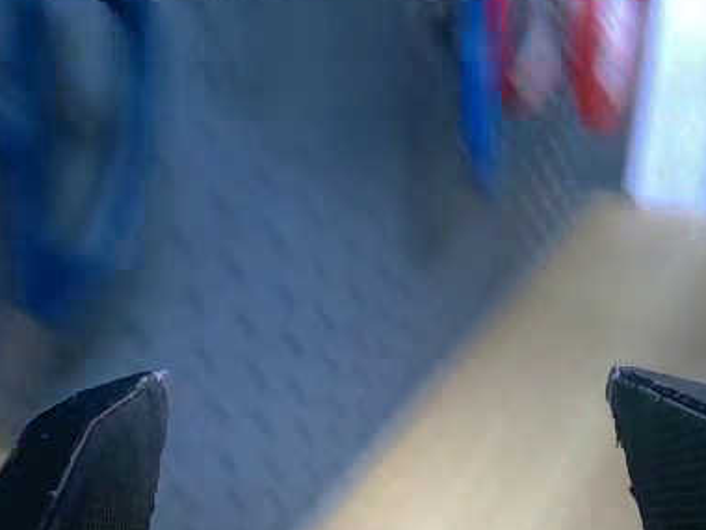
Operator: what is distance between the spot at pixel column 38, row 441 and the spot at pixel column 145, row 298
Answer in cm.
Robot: 15.8
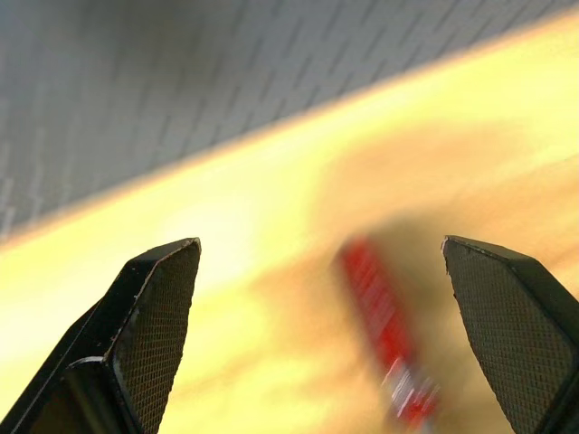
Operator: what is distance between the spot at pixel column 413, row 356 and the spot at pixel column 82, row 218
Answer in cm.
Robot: 25.2
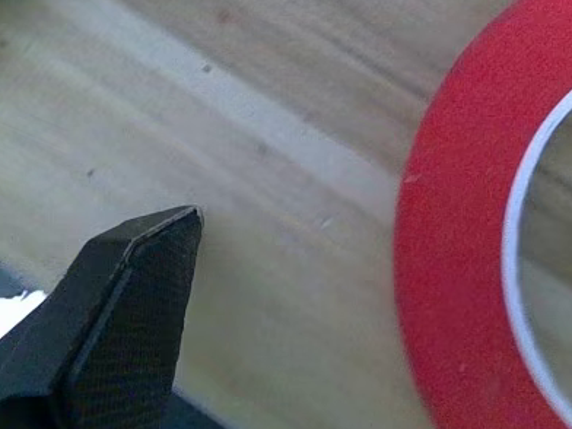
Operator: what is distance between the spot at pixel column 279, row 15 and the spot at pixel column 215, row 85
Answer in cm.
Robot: 1.8
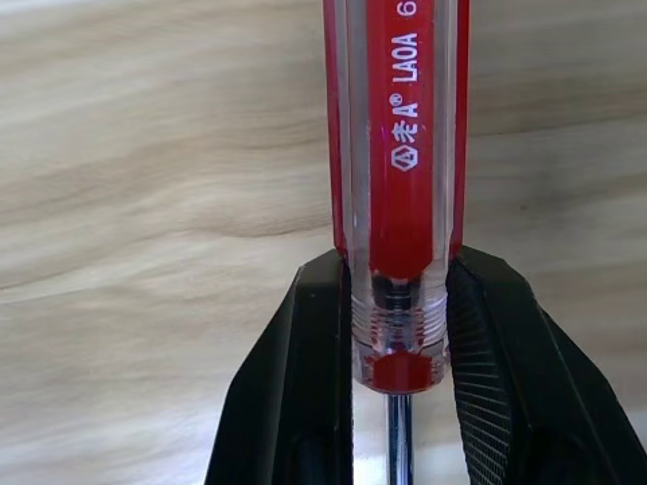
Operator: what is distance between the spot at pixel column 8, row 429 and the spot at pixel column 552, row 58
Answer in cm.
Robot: 18.6
